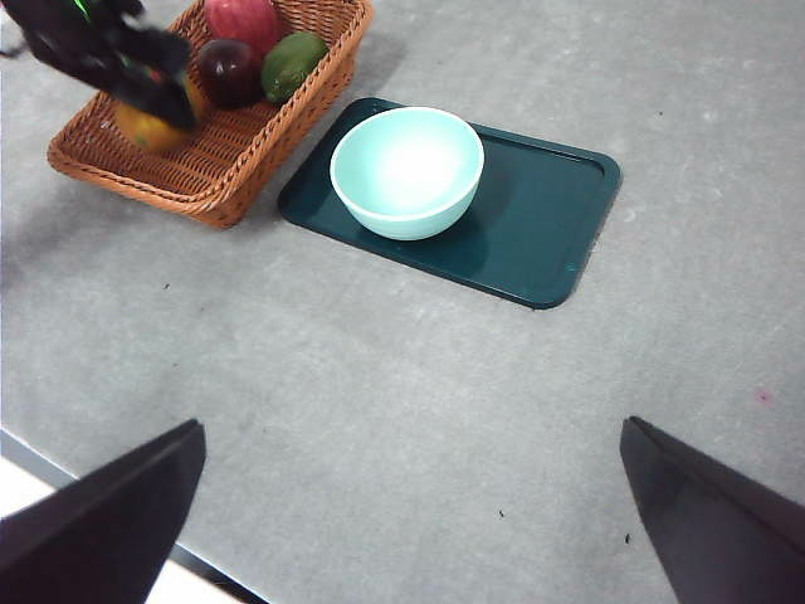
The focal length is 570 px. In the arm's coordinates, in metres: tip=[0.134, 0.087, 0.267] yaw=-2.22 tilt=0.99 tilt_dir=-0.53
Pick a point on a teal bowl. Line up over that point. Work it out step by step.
Teal bowl: pixel (406, 169)
Spot straight below the gripper: (485, 601)
Gap right in the picture ≈ -0.044 m
Gap up in the picture ≈ 0.326 m
Picture right, in the arm's axes = (cos(yaw), sin(yaw)) = (cos(-2.22), sin(-2.22)) = (-0.605, -0.797)
Picture up, in the arm's axes = (-sin(yaw), cos(yaw)) = (0.797, -0.605)
Move = gap right × picture right + gap up × picture up = -0.044 × (-0.605, -0.797) + 0.326 × (0.797, -0.605) = (0.286, -0.162) m
Target = tip + move = (0.134, 0.087) + (0.286, -0.162) = (0.420, -0.075) m
Length of the move = √(0.286² + (-0.162)²) = 0.329 m
Already lined up (within 0.02 m)? 0.329 ≥ 0.02, so no
